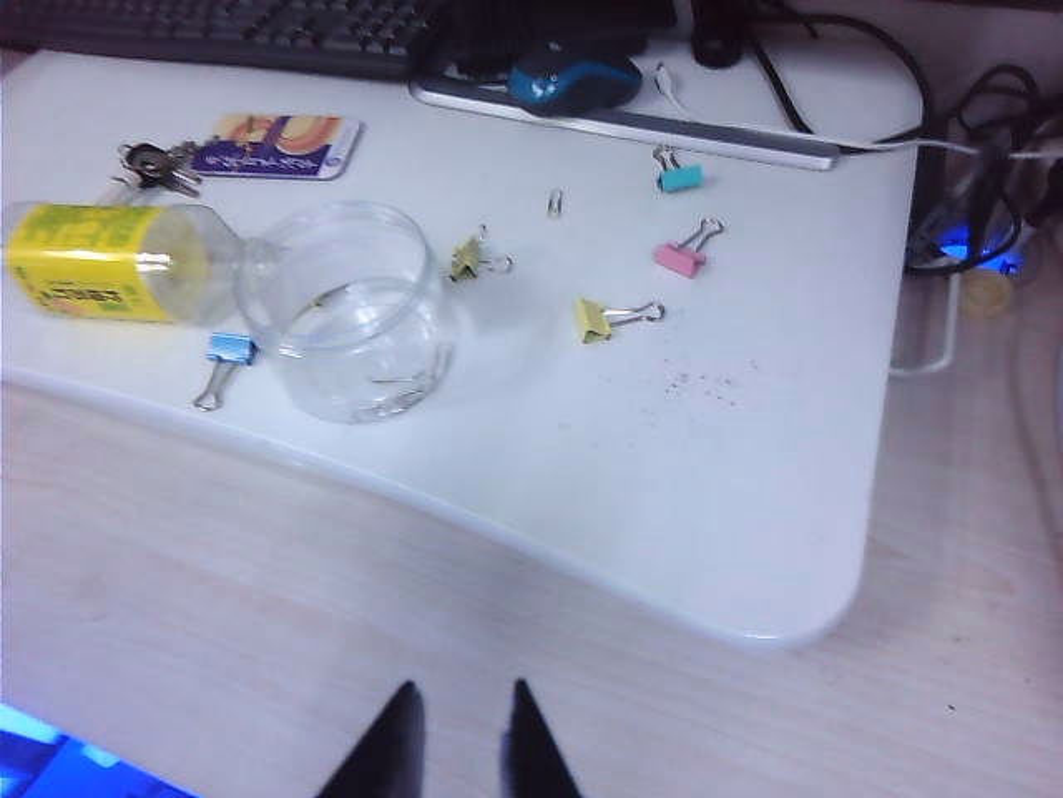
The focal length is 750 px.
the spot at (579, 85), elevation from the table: 29 mm
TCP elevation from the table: 221 mm
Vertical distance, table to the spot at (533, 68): 38 mm
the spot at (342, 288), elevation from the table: 0 mm
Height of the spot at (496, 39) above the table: 26 mm
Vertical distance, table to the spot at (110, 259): 53 mm
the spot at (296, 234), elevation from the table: 51 mm
